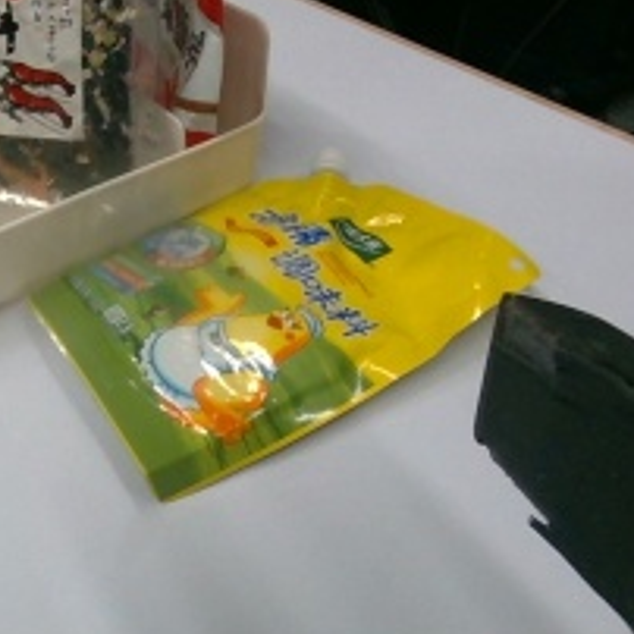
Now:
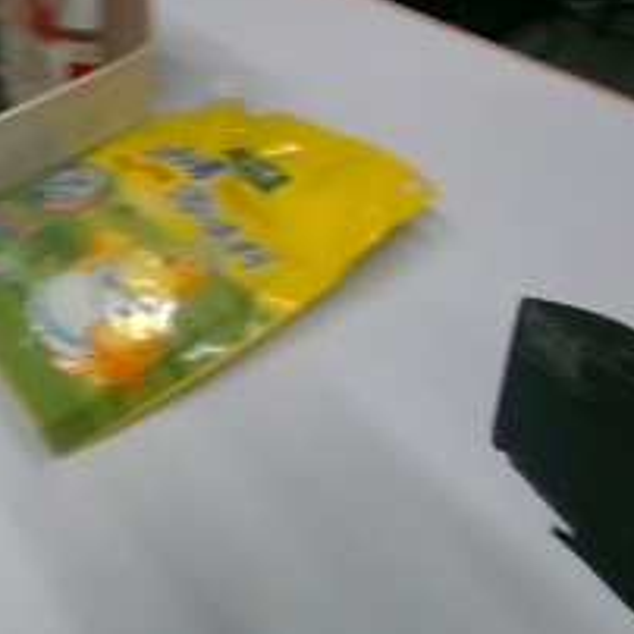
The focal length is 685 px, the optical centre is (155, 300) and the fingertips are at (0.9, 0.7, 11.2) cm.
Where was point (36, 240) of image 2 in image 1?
[148, 294]
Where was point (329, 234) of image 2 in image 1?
[430, 307]
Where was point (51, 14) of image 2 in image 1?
[176, 86]
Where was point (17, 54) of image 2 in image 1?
[144, 117]
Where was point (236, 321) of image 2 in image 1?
[337, 386]
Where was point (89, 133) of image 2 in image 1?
[201, 195]
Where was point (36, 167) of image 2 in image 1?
[149, 225]
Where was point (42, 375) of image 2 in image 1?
[149, 424]
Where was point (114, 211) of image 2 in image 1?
[223, 272]
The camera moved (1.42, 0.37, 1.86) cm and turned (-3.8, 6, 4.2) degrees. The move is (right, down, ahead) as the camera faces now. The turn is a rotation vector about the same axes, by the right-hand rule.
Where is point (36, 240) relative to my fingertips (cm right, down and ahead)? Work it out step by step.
Match in image 1: (148, 294)
Lens distortion: small
With the camera's turn undone = (148, 294) rotated by (3.8, -6, -4.2) degrees = (74, 251)
Parallax in x = 74 - 36 = 38 px
Pixels from centre = 74 - 155 = -81 px
Depth = (focal length · move right - pixels from centre · move ahead) / parallax = (685 · 1.42 - (-81) · 1.86) / 38 = (972.7 - (-150.66)) / 38 = 1123.36 / 38 = 29.6 cm
Right of the camera = (x - centre x) · depth / focal length = (36 - 155) · 29.6 / 685 = -5.1 cm
Down from the camera = (y - centre y) · depth / focal length = (240 - 300) · 29.6 / 685 = -2.6 cm
From the fingertips = (right, down, depth) - fingertips = (-5.1, -2.6, 29.6) - (0.9, 0.7, 11.2) = (-6.0, -3.3, 18.4) cm
Is that point where the fingertips would close? no
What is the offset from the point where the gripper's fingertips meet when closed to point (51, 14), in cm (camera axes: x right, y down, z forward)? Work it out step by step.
Match in image 1: (176, 86)
Lens distortion: small
With the camera's turn undone = (176, 86) rotated by (3.8, -6, -4.2) degrees = (86, 36)
Parallax in x = 86 - 51 = 35 px
Pixels from centre = 86 - 155 = -69 px
Depth = (focal length · move right - pixels from centre · move ahead) / parallax = (685 · 1.42 - (-69) · 1.86) / 35 = (972.7 - (-128.34)) / 35 = 1101.04 / 35 = 31.5 cm
Right of the camera = (x - centre x) · depth / focal length = (51 - 155) · 31.5 / 685 = -4.8 cm
Down from the camera = (y - centre y) · depth / focal length = (14 - 300) · 31.5 / 685 = -13.2 cm
From the fingertips = (right, down, depth) - fingertips = (-4.8, -13.2, 31.5) - (0.9, 0.7, 11.2) = (-5.7, -13.9, 20.3) cm
Is that point where the fingertips would close? no
